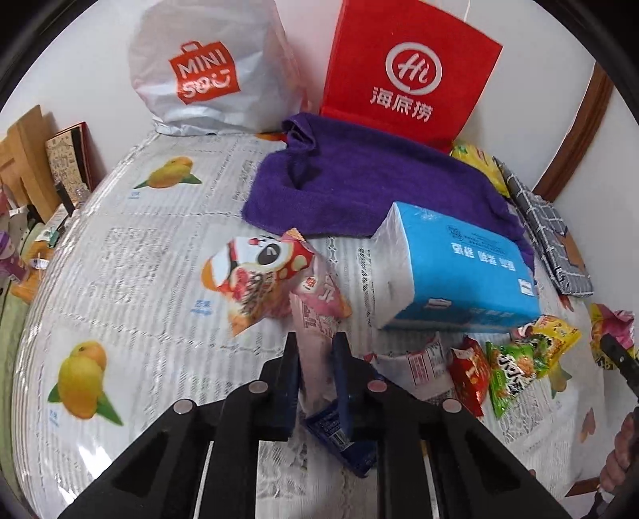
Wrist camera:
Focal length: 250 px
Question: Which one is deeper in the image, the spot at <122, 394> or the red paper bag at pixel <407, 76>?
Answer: The red paper bag at pixel <407, 76> is more distant.

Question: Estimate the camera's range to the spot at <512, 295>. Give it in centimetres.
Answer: Somewhere near 14.8 cm.

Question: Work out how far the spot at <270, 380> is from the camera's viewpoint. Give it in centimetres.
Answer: Roughly 8.4 cm.

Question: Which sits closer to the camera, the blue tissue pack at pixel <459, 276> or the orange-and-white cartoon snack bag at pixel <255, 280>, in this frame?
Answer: The orange-and-white cartoon snack bag is in front.

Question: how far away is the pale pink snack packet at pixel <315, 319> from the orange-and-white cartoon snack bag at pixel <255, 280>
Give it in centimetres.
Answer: roughly 3.6 cm

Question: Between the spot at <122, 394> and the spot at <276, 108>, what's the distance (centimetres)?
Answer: Approximately 36.5 cm.

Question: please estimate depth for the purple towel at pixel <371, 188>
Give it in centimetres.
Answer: Roughly 27.1 cm.

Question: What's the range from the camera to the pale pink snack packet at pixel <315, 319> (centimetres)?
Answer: Estimated at 12.5 cm.

